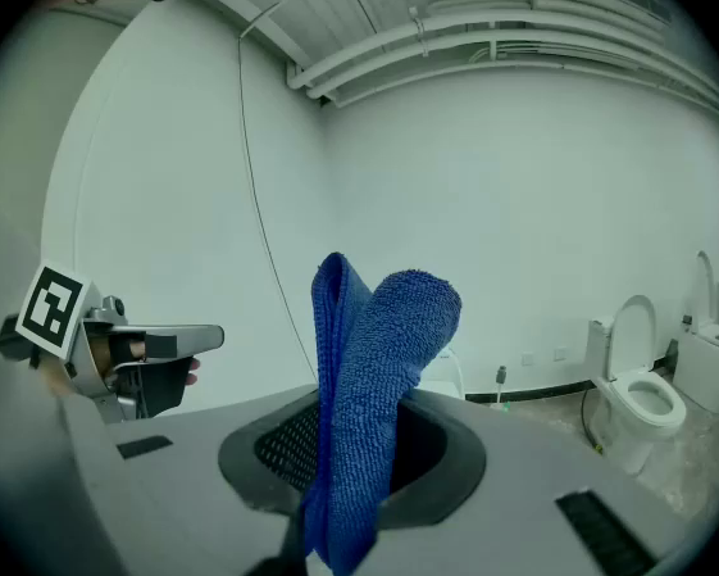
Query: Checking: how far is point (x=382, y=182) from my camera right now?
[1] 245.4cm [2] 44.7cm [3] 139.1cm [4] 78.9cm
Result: [3] 139.1cm
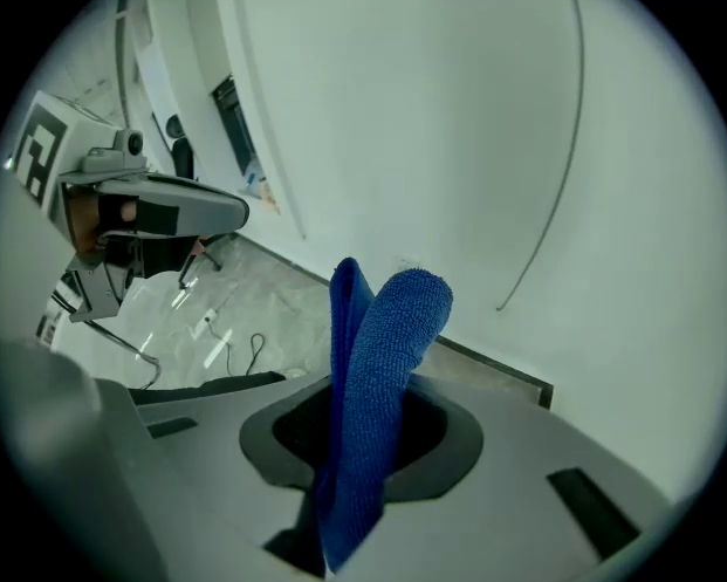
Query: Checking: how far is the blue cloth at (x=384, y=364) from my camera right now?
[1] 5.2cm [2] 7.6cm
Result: [2] 7.6cm
